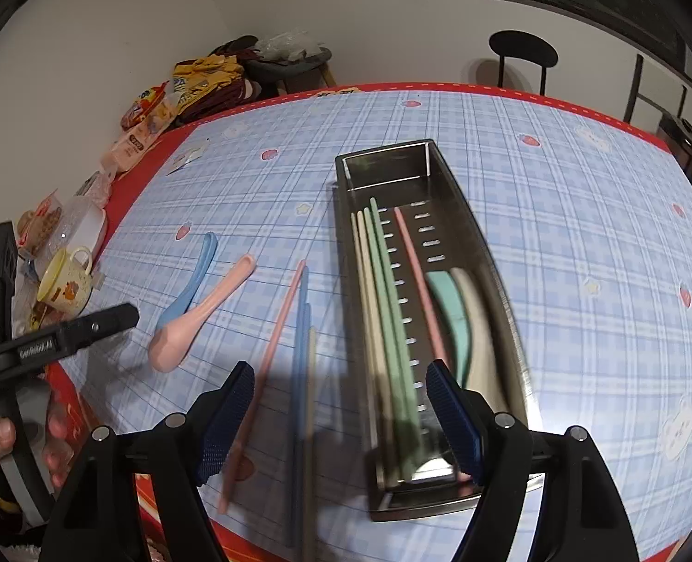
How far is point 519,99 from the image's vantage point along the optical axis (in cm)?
32.8

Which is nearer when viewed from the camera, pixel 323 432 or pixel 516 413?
pixel 516 413

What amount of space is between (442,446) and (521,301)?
120 millimetres

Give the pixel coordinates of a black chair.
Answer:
[525, 51]

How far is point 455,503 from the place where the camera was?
10.1cm

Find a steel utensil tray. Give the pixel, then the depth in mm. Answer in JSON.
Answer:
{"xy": [492, 268], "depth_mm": 162}

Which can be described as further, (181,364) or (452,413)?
(181,364)

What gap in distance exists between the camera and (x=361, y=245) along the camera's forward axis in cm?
22.0

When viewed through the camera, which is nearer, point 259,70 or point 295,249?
point 295,249

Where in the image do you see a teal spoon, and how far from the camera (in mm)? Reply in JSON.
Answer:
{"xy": [451, 314], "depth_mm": 175}

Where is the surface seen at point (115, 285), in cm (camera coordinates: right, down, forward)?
(-34.5, 0.3, 32.1)

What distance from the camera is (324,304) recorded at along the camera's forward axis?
22.5 centimetres

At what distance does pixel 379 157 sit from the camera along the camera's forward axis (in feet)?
0.83

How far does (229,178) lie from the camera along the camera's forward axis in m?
0.36

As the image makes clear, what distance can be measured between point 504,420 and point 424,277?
15.4cm

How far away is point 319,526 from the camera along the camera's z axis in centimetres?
13.7

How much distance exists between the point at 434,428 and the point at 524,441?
0.11 metres

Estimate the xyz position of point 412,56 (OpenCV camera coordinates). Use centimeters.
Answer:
(27.4, -90.9, 86.1)

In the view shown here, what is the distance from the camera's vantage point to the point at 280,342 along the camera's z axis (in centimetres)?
21.6

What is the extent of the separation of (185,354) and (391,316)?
19.1cm
